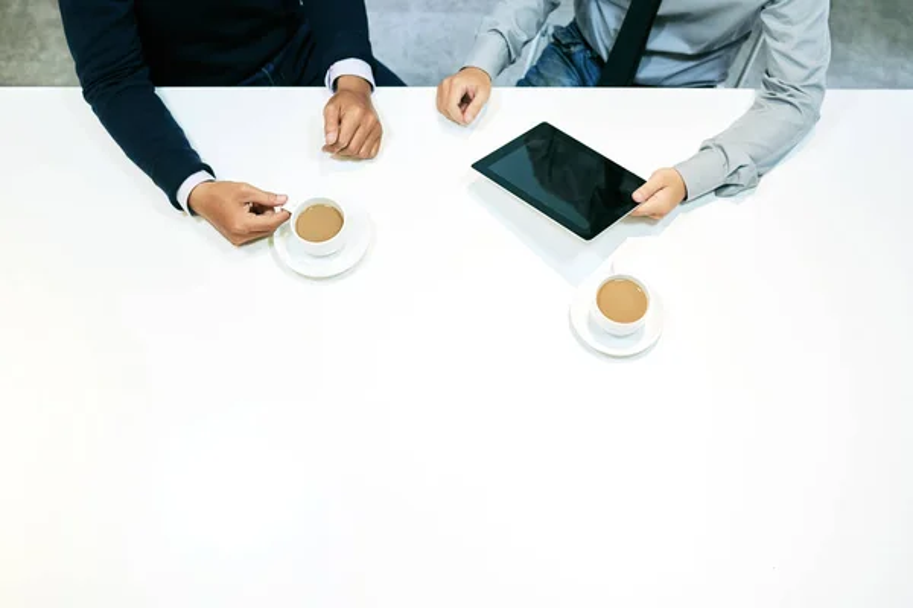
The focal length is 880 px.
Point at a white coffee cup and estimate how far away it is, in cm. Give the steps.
Position in the image: (615, 324)
Endpoints: (606, 332), (638, 278)
Size in the image = √((638 − 606)² + (332 − 278)²) = 63 px
True size ≈ 8.4 cm
Distance = focal length × true size / size in the image = 880 × 8.4 / 63 = 117.3 cm
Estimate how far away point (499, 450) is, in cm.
116.5
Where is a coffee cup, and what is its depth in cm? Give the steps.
Position in the image: (621, 304)
Endpoints: (607, 332), (633, 277)
Size in the image = √((633 − 607)² + (332 − 277)²) = 61 px
True size ≈ 8.4 cm
Distance = focal length × true size / size in the image = 880 × 8.4 / 61 = 121.2 cm
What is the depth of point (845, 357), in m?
1.227
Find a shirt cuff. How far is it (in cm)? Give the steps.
Position in the image: (703, 172)
Endpoints: (688, 199), (722, 152)
Size in the image = √((722 − 688)² + (199 − 152)²) = 58 px
True size ≈ 8.7 cm
Distance = focal length × true size / size in the image = 880 × 8.7 / 58 = 132.0 cm
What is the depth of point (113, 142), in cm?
140.8
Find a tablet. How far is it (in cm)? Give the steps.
Position in the image: (563, 180)
Endpoints: (493, 152), (633, 209)
Size in the image = √((633 − 493)² + (209 − 152)²) = 151 px
True size ≈ 22.6 cm
Distance = focal length × true size / size in the image = 880 × 22.6 / 151 = 131.7 cm
